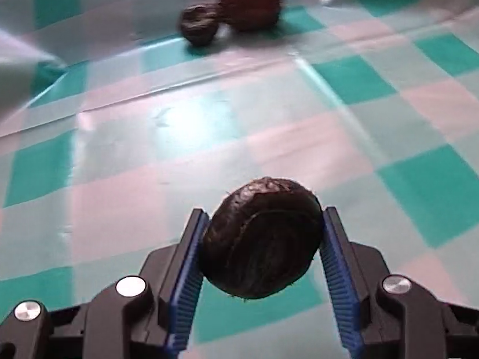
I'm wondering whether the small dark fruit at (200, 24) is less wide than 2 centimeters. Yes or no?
no
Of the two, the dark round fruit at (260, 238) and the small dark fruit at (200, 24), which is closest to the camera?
the dark round fruit
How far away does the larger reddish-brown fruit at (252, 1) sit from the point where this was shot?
30.4 centimeters
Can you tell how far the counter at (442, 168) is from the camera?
18.8 centimeters
